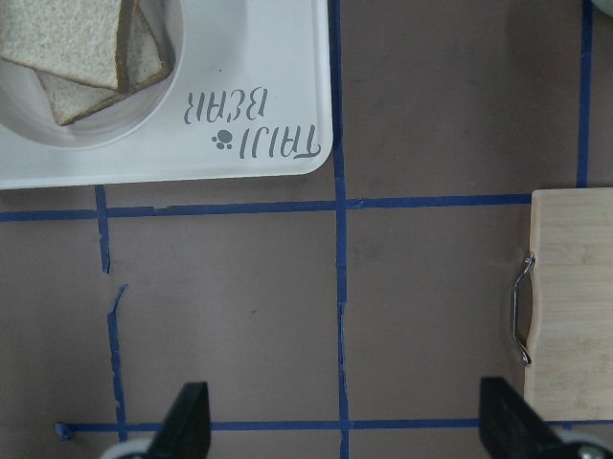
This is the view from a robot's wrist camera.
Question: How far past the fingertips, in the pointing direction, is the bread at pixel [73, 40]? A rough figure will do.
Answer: 23 centimetres along the approach axis.

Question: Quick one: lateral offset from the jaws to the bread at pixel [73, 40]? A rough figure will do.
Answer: About 21 centimetres left.

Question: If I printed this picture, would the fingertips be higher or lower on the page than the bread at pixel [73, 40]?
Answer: In the picture, the fingertips appear lower than the bread at pixel [73, 40].

